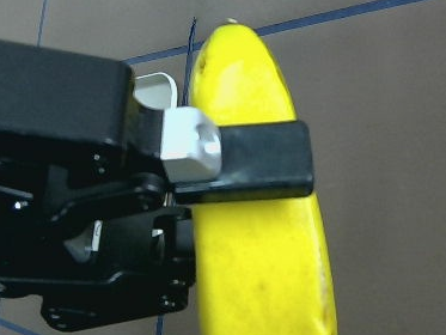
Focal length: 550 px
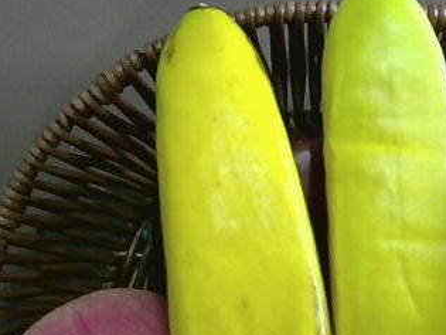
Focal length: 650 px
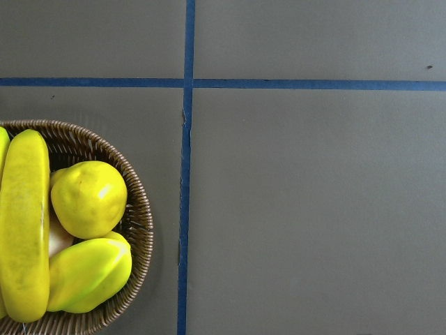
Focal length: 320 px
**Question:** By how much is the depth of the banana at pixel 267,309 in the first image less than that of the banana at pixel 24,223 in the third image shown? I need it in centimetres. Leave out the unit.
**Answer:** 12.3

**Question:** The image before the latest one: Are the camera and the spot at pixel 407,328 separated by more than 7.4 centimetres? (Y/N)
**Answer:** Y

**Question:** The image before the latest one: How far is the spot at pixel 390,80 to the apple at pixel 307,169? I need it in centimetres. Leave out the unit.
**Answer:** 3.0

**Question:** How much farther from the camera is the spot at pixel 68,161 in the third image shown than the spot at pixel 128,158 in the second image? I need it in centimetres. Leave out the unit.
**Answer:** 12.9

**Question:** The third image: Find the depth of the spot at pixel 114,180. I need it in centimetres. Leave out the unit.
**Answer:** 30.4

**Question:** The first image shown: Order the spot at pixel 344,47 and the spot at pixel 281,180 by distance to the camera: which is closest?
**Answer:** spot at pixel 281,180

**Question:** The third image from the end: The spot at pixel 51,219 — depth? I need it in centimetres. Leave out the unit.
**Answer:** 16.7

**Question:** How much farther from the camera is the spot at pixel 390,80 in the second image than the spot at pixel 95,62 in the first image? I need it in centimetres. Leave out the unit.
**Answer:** 2.3

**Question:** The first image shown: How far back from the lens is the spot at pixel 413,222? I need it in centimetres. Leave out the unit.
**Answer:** 45.4

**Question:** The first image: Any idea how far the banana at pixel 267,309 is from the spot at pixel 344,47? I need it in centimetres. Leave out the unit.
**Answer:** 41.5

